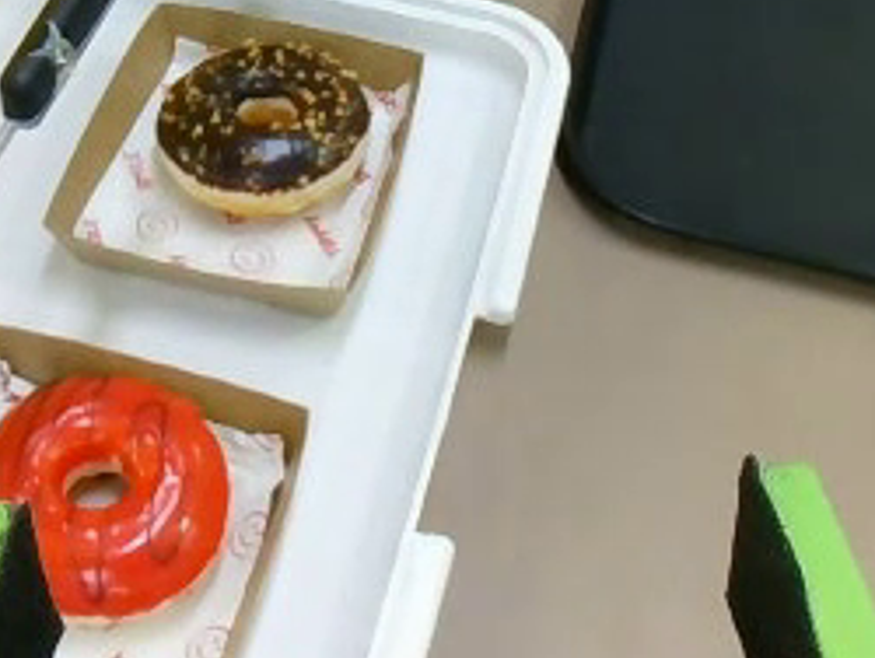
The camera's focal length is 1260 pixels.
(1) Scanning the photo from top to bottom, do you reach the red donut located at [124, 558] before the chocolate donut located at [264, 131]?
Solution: No
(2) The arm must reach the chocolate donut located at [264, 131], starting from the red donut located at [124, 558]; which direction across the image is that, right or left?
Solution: Right
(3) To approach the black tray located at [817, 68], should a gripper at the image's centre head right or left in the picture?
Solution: Right
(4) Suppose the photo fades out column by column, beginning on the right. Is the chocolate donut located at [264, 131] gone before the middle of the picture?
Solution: No
